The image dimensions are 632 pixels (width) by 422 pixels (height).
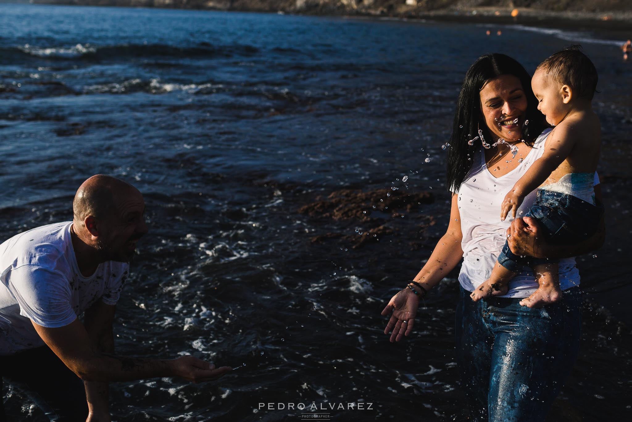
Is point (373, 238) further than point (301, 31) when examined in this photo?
No

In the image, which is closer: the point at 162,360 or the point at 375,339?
the point at 162,360

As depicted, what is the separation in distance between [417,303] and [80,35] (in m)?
50.3

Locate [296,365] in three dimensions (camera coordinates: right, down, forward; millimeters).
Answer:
(-193, 1499, 4918)

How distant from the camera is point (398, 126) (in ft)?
47.1

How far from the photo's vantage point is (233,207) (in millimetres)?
8734

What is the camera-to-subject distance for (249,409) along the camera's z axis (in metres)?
4.36

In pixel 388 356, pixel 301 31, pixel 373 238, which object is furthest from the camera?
pixel 301 31

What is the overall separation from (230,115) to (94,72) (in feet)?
39.7

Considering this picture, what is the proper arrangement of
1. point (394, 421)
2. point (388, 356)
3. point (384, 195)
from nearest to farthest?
point (394, 421) < point (388, 356) < point (384, 195)

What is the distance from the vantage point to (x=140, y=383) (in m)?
4.74

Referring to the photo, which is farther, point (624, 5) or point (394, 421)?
point (624, 5)

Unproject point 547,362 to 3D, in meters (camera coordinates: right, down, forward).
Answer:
(1.17, 0.77, 2.57)

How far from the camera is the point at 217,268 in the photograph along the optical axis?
6770 millimetres

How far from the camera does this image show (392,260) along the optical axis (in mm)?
6984

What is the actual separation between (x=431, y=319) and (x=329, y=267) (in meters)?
1.71

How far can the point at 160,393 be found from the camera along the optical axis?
462 cm

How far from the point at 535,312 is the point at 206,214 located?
21.4 ft

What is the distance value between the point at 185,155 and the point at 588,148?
9825 mm

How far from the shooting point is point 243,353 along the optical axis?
5113 mm

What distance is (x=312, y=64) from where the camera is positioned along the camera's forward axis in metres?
29.0

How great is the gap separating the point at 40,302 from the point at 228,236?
4959mm

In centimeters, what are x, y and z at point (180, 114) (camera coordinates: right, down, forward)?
(-429, -306, 1603)
